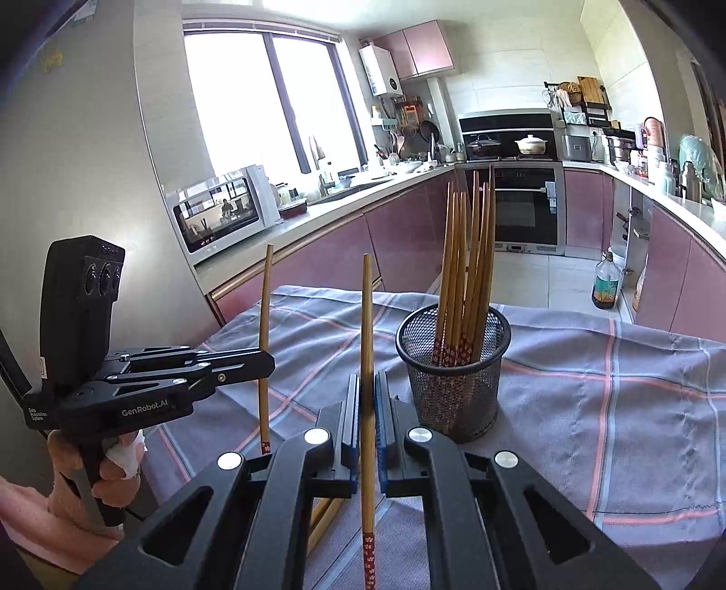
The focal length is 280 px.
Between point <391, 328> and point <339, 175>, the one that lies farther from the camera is point <339, 175>.
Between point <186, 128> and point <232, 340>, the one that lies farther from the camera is point <186, 128>.
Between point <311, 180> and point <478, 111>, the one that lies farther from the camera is point <478, 111>.
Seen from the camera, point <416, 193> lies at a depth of 1.51m.
